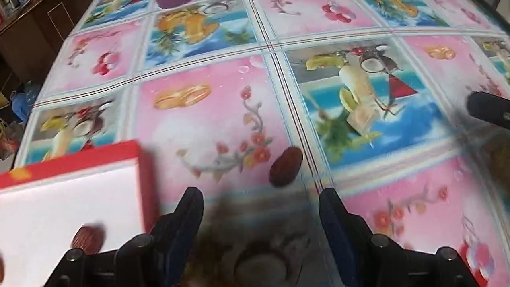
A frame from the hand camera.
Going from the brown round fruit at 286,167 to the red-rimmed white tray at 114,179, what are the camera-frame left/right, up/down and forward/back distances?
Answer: Left by 0.13m, then down by 0.01m, then forward by 0.00m
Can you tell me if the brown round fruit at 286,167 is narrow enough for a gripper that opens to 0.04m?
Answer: Yes
